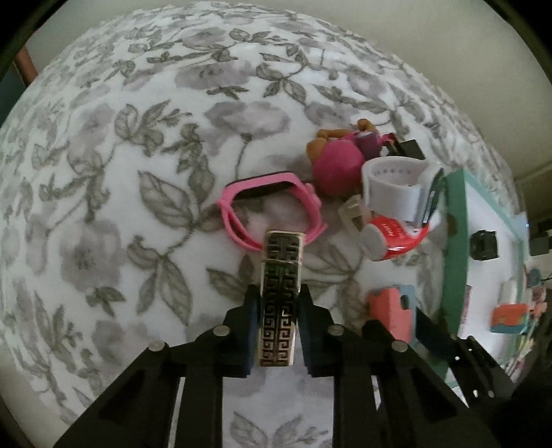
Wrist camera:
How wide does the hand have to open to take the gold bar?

1.7 centimeters

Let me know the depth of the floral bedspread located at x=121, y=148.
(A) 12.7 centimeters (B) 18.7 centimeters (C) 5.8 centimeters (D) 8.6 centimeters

A

